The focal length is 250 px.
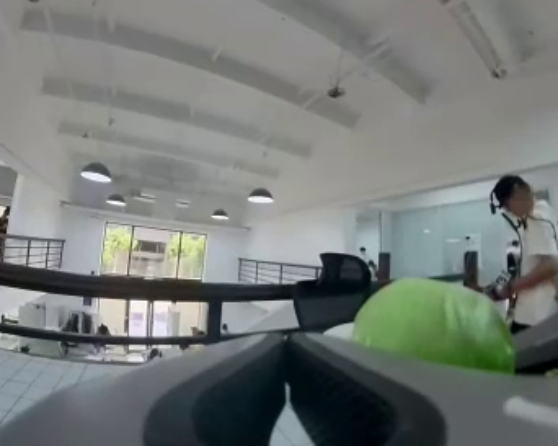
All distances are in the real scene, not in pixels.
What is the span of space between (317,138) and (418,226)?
2.916m

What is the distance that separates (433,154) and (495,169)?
2.911 ft

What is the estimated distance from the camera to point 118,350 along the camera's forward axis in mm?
4298

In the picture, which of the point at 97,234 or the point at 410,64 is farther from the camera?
the point at 97,234

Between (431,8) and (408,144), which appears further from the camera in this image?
(408,144)

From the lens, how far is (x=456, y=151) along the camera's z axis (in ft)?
9.158

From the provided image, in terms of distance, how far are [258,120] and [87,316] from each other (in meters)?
5.842

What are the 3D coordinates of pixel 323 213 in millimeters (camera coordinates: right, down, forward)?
(937, -201, 5084)

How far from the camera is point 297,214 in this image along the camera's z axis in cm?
556.3

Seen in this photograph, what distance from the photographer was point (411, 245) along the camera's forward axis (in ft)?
16.570

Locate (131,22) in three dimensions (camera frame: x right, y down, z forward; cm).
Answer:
(-181.0, -244.0, 220.7)

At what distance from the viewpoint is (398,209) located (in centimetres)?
526.6

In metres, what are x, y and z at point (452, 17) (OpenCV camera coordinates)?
(1.635, -1.910, 1.587)

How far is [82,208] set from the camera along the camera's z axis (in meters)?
4.873

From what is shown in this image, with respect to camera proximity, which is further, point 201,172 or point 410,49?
point 201,172

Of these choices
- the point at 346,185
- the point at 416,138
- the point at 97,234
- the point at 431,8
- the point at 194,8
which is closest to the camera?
the point at 431,8

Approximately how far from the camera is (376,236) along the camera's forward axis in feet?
16.712

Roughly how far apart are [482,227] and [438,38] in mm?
3577

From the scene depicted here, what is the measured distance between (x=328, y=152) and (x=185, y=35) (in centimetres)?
331.5

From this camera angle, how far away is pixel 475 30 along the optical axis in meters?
1.628

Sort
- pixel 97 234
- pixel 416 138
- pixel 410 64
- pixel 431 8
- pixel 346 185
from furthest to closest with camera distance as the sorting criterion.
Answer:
pixel 97 234 > pixel 346 185 > pixel 416 138 > pixel 410 64 > pixel 431 8

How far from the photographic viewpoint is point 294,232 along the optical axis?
554.0 cm

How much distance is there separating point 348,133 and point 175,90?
3178 millimetres
